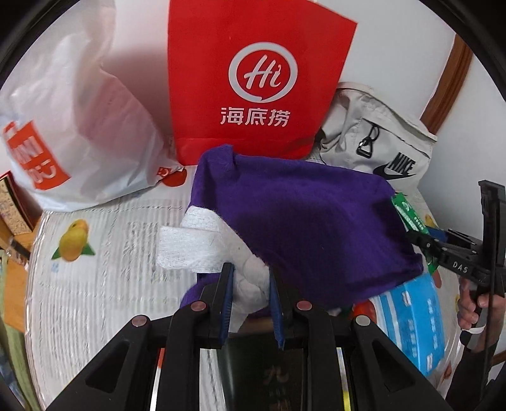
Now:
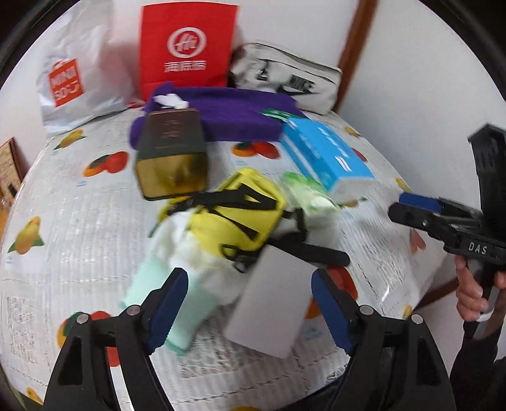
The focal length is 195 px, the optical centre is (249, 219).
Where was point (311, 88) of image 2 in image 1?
[410, 169]
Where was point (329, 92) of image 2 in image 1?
[423, 170]
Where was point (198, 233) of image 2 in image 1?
out of view
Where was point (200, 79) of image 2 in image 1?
[276, 141]
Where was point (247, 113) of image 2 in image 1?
[344, 224]
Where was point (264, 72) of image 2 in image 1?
[367, 142]
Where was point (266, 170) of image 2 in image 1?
hidden
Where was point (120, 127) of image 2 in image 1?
[148, 244]
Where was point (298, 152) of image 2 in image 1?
[397, 330]
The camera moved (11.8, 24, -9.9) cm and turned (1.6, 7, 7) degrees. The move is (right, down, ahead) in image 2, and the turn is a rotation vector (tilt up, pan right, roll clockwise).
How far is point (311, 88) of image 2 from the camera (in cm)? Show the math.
In image 1: (410, 169)
Lens distortion: too large to triangulate
Estimated depth ≈ 44.8 cm
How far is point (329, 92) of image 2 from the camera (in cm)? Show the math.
In image 1: (423, 170)
Lens distortion: too large to triangulate
Estimated depth ≈ 47.3 cm
